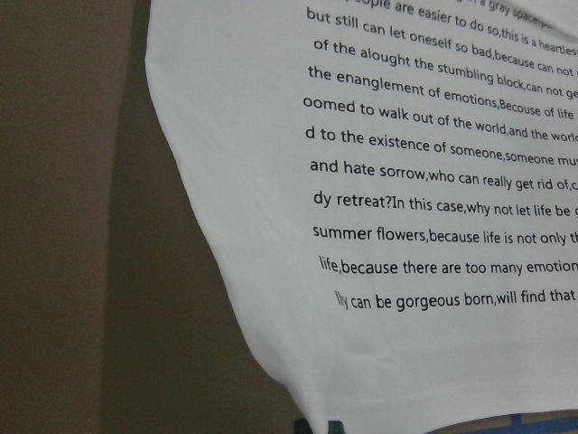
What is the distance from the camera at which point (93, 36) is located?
0.249 meters

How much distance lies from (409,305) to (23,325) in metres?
0.214

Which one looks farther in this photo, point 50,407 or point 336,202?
point 336,202

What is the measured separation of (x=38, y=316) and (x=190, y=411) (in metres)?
0.093

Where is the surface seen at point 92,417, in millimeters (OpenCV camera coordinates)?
(-99, 100, 211)

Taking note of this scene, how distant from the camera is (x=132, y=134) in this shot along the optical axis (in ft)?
0.802

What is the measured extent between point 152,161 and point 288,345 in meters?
0.131

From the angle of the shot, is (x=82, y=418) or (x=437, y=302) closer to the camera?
(x=82, y=418)

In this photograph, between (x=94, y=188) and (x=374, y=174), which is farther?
(x=374, y=174)

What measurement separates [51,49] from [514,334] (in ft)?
1.105

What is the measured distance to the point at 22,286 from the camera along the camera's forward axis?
0.212 m

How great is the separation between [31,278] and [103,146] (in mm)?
80

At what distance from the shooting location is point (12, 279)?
0.211 metres

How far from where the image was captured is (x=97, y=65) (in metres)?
0.246

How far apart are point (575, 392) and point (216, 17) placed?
1.138 feet

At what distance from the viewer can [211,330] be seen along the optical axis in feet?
0.777

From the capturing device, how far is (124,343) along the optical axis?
0.222 meters

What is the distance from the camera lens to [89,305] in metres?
0.220

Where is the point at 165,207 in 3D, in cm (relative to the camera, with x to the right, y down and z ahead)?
(-7.1, -0.7, 24.2)

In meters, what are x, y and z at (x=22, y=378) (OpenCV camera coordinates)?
(-0.131, 0.078, 0.204)

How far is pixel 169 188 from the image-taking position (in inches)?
9.64
